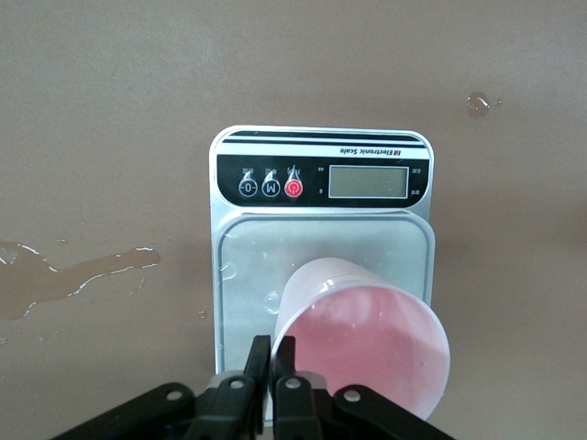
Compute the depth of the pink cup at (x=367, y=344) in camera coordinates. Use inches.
about 8.0 inches
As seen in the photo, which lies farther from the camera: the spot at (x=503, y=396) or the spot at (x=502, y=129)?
the spot at (x=503, y=396)
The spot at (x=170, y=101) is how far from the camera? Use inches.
about 9.2 inches
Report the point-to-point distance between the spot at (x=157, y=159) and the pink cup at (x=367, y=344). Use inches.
about 7.0 inches
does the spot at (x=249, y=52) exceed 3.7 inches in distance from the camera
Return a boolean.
true
